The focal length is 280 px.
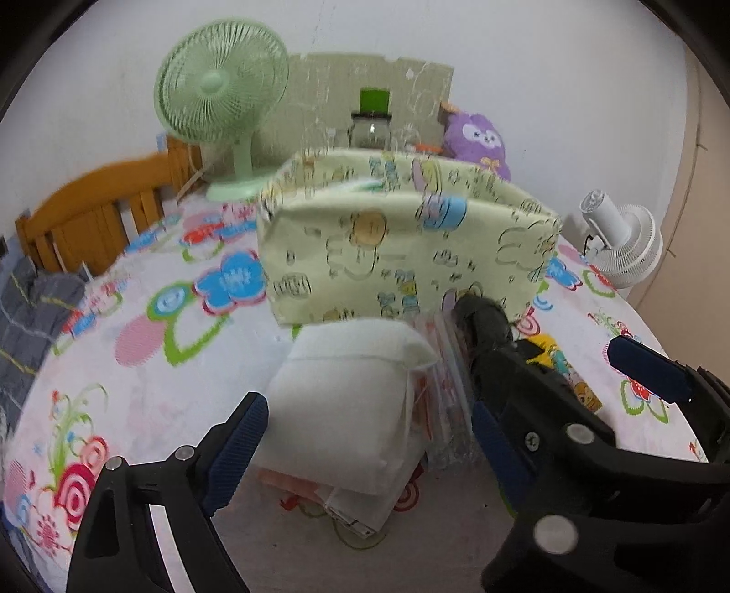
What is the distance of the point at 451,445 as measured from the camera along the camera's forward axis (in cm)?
11.5

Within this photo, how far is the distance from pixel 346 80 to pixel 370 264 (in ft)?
1.741

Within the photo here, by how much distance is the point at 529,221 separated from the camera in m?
0.143

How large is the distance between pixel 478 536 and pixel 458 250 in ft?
0.516

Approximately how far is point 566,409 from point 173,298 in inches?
11.10

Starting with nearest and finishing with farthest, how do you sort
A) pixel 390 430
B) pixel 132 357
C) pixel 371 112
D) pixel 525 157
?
pixel 390 430 → pixel 132 357 → pixel 371 112 → pixel 525 157

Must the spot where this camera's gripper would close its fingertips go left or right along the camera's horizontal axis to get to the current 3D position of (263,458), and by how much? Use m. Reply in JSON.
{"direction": "left", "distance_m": 0.045}

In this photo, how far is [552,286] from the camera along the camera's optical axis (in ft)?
0.864

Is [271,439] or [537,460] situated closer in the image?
[537,460]

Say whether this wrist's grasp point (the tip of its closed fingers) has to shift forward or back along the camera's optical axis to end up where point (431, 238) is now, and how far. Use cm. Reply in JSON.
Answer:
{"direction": "forward", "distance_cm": 2.1}

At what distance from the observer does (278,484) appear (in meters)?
0.110

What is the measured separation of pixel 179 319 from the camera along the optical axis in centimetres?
19.5

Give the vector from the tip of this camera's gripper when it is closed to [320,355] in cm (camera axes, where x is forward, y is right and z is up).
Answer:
(0.3, -2.2, 1.7)

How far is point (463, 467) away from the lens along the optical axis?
0.417 feet

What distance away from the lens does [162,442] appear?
0.120 m

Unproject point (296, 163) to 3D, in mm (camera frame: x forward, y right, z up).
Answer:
(205, -60, 131)

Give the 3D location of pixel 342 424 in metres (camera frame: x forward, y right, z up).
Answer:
(0.106, -0.010, -0.042)

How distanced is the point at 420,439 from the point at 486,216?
0.123 metres

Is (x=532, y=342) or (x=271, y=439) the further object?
(x=532, y=342)

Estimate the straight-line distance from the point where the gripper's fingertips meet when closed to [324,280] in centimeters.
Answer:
7.2

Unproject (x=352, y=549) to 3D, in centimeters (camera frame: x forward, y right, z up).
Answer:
(9.5, -0.7, -10.4)

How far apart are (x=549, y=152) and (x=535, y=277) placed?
654 millimetres

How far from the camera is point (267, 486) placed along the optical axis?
0.115m

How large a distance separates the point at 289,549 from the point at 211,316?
17.7 cm

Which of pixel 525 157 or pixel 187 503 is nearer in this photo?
pixel 187 503

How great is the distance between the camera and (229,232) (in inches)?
12.16

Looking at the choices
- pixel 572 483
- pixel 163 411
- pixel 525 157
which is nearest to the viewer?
pixel 572 483
